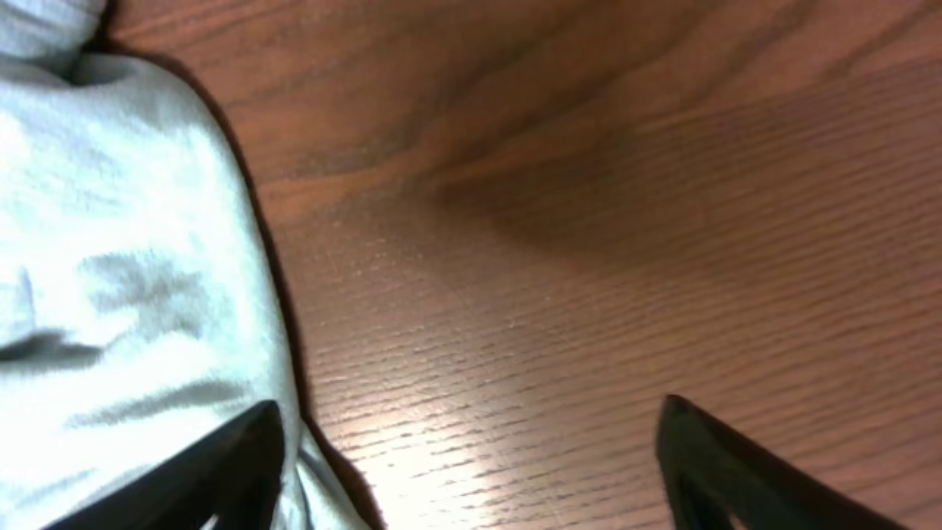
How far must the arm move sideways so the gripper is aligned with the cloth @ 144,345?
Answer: 12.2 centimetres left
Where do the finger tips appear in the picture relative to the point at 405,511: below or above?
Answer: above
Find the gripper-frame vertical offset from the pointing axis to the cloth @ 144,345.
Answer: 3.1 centimetres down
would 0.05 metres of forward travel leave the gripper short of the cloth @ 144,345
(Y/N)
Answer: Y
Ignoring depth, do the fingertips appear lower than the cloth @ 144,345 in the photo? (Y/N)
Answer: Y
